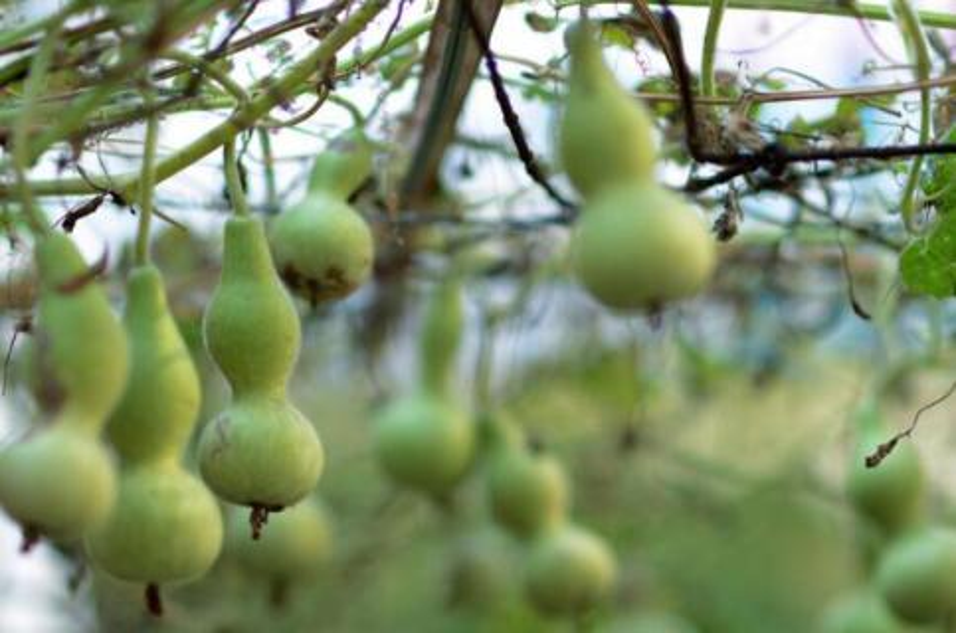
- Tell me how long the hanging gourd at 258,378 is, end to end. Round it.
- 0.2 m
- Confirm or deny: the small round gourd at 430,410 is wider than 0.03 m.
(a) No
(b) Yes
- b
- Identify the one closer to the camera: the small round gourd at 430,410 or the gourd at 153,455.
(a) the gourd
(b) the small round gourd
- a
